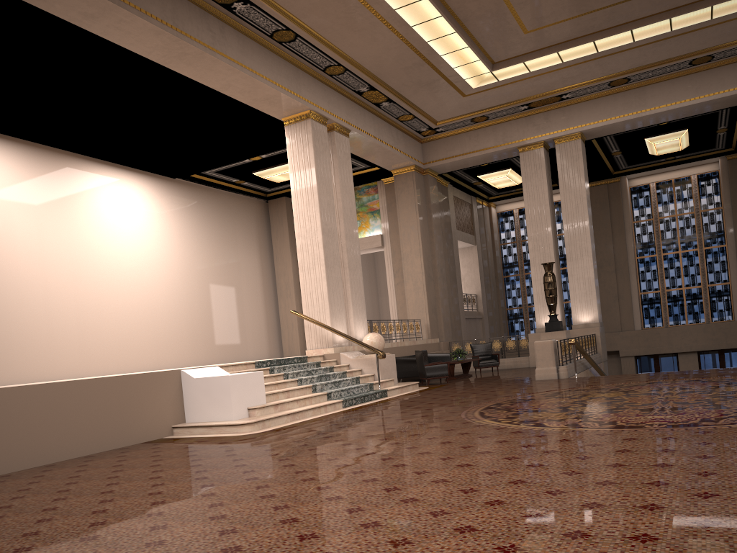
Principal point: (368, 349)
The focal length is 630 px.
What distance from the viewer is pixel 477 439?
20.6 feet

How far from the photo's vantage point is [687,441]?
16.8 ft

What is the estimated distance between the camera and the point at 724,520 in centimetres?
309

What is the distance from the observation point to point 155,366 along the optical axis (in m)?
16.9

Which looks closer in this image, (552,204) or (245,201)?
(552,204)

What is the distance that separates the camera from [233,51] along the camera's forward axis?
38.1 feet

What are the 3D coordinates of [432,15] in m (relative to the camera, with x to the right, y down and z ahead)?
(1.25, -6.48, 12.32)

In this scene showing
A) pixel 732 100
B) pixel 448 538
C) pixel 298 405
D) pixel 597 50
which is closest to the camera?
pixel 448 538

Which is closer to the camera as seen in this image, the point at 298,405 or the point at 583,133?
the point at 298,405

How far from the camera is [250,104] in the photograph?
13319mm

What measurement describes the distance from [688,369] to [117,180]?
19459mm

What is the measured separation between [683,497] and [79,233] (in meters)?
14.9

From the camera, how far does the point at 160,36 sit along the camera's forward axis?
403 inches

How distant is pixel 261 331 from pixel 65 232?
294 inches

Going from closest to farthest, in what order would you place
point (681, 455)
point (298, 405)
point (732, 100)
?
point (681, 455) → point (298, 405) → point (732, 100)

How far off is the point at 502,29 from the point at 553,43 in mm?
1610

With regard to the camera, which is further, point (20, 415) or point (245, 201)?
point (245, 201)

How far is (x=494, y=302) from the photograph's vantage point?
25.2m

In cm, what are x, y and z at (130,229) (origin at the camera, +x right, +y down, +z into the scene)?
(-619, -312, 1651)

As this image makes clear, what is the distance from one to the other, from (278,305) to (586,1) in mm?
12875

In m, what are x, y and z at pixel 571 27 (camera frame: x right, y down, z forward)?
(4.35, -6.92, 13.61)

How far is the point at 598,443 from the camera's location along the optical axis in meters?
5.45

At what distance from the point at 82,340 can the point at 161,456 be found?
8888 mm
